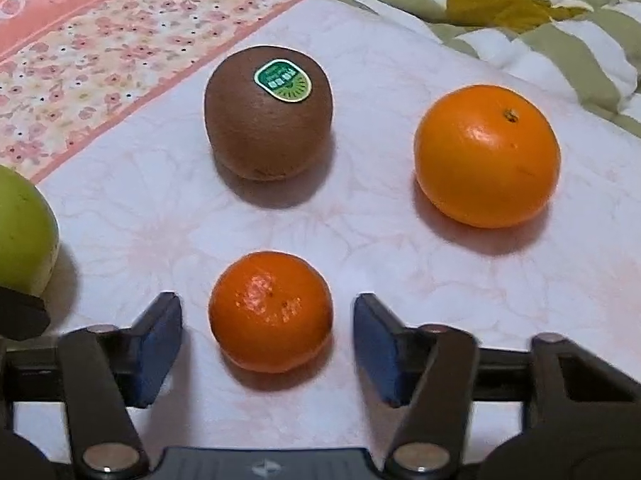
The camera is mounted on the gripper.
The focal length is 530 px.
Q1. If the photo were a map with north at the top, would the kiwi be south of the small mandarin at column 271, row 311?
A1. No.

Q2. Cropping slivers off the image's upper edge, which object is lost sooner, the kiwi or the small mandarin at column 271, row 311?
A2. The kiwi.

